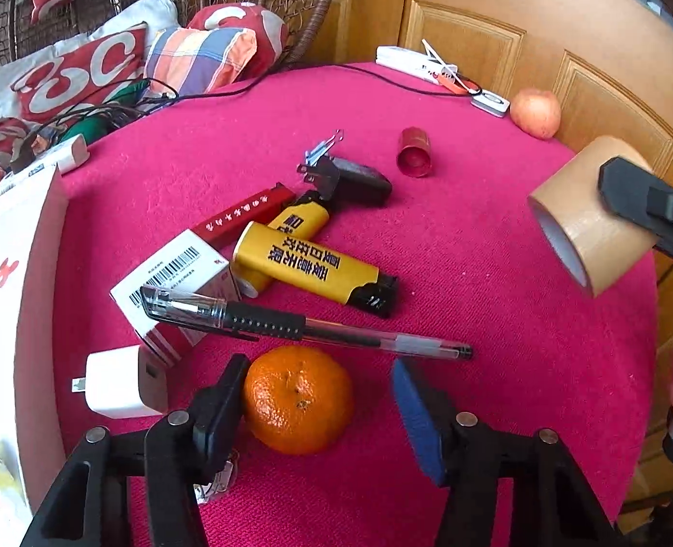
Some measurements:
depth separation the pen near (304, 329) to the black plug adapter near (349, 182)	6.0 cm
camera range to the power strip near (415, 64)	43.6 cm
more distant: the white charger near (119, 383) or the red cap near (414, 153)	the red cap
